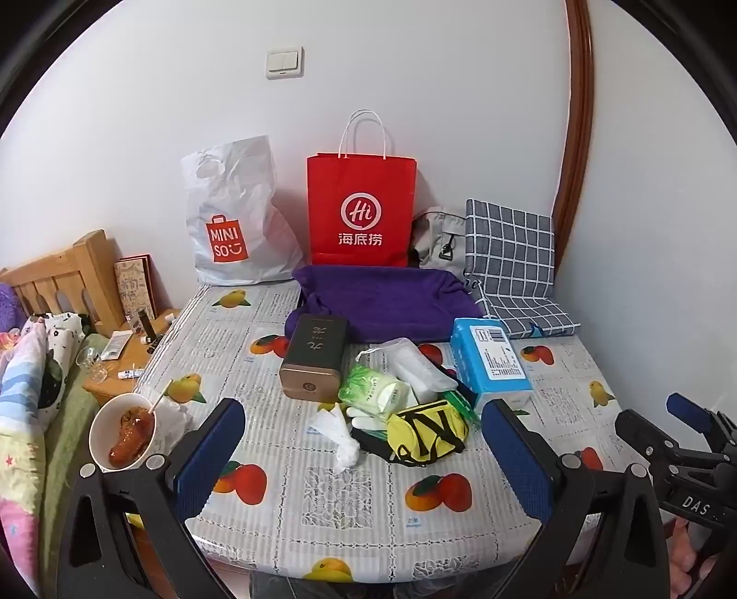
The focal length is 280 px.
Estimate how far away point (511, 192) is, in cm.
66.9
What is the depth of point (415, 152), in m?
0.61
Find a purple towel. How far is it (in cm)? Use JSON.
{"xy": [382, 300], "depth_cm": 58.6}
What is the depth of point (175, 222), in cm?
65.8
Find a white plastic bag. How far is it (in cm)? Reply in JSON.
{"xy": [230, 217], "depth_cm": 47.7}
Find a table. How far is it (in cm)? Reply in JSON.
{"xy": [285, 498], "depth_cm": 27.1}
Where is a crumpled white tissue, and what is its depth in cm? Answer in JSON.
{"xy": [338, 431], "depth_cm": 33.3}
